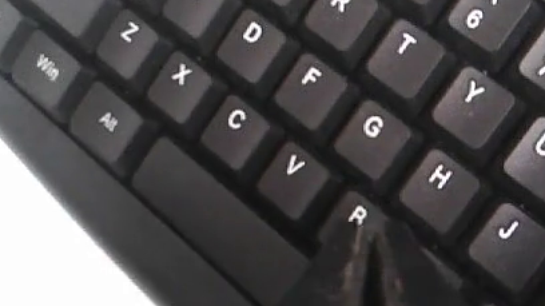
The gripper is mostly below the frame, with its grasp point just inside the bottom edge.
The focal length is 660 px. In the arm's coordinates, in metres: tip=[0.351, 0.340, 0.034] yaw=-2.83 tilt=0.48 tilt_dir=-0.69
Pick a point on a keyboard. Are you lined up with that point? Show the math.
Keyboard: at (246, 39)
Spot straight below the gripper: (400, 277)
Error right in the image: about -0.040 m
Error up in the image: about 0.055 m
Image right, in the arm's axes = (cos(yaw), sin(yaw)) = (cos(-2.83), sin(-2.83)) = (-0.952, -0.307)
Image up, in the arm's axes = (-sin(yaw), cos(yaw)) = (0.307, -0.952)
Move = error right * image right + error up * image up = -0.040 * (-0.952, -0.307) + 0.055 * (0.307, -0.952) = (0.055, -0.040) m
Target = tip + move = (0.351, 0.340) + (0.055, -0.040) = (0.406, 0.300) m
Distance to move = sqrt(0.055^2 + (-0.040)^2) = 0.068 m
Lined up (within 0.02 m)? 0.068 >= 0.02, so no
